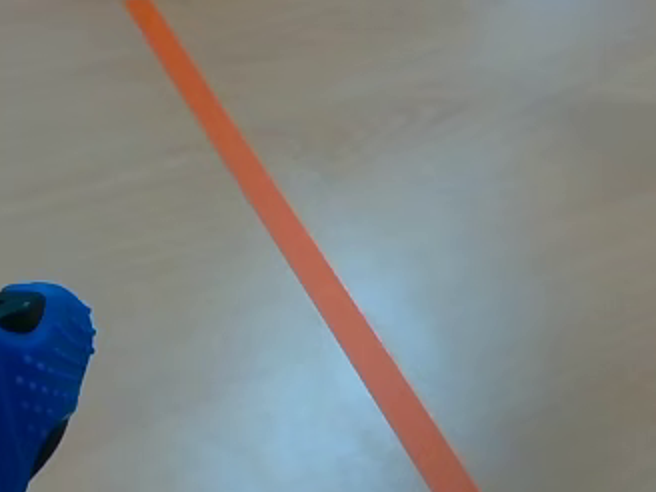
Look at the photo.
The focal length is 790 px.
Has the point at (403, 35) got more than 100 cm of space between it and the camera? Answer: no
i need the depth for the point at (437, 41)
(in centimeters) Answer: 58.9
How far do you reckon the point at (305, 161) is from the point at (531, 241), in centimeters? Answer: 14.4
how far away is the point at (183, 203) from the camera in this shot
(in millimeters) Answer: 454
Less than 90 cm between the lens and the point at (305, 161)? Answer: yes
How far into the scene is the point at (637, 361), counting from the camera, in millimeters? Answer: 408
